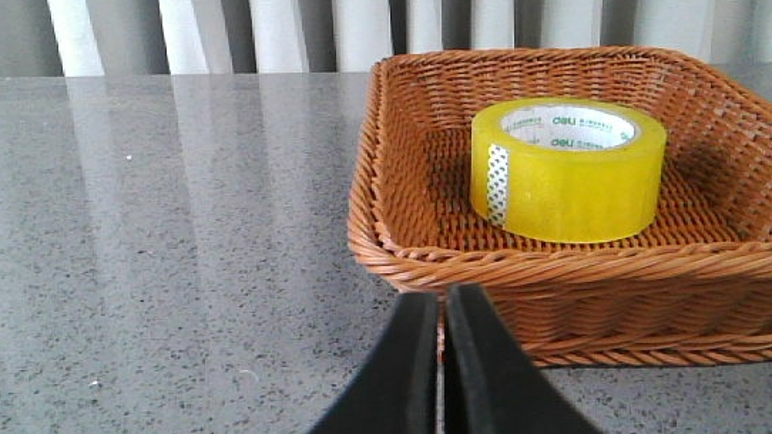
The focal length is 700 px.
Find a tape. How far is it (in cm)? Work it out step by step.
Pixel: (564, 168)
Endpoints: (472, 168), (660, 172)
Span in the image = sqrt((660 - 472)^2 + (172 - 168)^2) = 188 px
True span: about 10.5 cm
Depth = focal length * true span / span in the image = 700 * 10.5 / 188 = 39.1 cm
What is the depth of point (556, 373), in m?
0.298
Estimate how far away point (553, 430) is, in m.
0.071
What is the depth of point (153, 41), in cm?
77.0
